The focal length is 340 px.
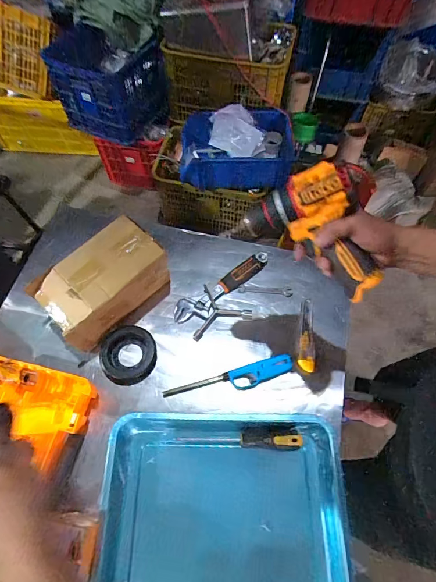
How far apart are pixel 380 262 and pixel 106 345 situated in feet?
1.738

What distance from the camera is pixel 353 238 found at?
0.441 m

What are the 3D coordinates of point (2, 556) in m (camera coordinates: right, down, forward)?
(-0.199, 0.245, 0.313)

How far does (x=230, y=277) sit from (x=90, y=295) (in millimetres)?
300

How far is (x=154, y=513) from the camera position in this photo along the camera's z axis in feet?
1.882

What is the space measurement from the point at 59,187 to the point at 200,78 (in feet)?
3.468

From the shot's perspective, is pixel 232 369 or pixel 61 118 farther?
pixel 61 118

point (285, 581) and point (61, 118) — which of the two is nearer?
point (285, 581)

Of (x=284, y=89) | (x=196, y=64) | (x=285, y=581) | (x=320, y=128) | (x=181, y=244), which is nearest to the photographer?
(x=285, y=581)

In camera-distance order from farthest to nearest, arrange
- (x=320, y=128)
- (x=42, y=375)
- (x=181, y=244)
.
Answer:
1. (x=320, y=128)
2. (x=181, y=244)
3. (x=42, y=375)

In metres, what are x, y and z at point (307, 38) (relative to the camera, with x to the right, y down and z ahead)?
(0.379, -1.074, 1.439)

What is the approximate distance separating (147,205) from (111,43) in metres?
0.761

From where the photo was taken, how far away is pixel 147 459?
59.9 cm

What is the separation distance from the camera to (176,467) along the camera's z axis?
603mm

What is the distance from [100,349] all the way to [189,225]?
1.113m

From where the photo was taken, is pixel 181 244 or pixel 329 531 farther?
pixel 181 244

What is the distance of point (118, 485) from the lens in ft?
1.891

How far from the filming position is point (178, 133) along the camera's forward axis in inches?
61.97

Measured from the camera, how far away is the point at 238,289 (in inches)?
29.88

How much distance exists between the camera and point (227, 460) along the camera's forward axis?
2.003 feet

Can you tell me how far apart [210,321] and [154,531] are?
0.381m

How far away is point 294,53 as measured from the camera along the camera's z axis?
1.424 meters

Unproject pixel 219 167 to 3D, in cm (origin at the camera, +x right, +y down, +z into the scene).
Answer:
(0.6, -49.4, 136.0)
